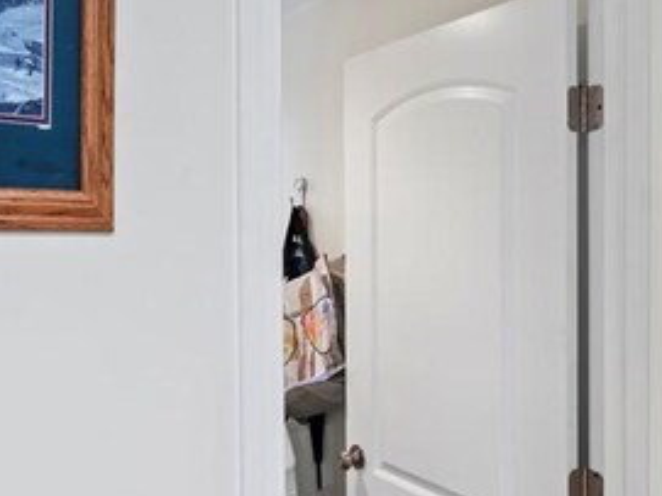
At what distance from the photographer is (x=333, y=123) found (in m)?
2.55

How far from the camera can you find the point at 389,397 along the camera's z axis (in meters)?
1.97

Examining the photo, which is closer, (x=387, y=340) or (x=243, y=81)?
(x=243, y=81)

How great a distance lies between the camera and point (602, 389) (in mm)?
1491

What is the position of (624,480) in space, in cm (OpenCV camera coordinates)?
(56, 44, 146)

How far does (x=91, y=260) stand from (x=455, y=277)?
1.05m

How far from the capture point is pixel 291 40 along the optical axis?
2.82 metres

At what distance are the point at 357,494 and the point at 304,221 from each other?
0.98 meters

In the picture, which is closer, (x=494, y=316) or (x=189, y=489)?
(x=189, y=489)

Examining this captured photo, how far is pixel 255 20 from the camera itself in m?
0.97

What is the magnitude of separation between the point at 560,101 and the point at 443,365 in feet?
2.15

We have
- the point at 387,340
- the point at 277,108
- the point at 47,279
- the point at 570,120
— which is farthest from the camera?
the point at 387,340

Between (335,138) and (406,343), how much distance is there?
89 centimetres

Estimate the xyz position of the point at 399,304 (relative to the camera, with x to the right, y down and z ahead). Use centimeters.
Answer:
(17, 14, 193)

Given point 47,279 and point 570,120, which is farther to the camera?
point 570,120

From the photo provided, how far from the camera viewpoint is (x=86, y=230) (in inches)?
33.7

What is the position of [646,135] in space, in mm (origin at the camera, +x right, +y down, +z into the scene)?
(589, -210, 1426)

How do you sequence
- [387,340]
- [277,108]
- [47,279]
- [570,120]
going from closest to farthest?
[47,279] → [277,108] → [570,120] → [387,340]

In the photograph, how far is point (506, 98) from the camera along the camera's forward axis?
1629 millimetres

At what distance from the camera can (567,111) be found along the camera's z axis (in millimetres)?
1504

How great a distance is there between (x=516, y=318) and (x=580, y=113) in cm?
44

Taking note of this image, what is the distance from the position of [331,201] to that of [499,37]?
105 cm

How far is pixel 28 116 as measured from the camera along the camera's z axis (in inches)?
32.6
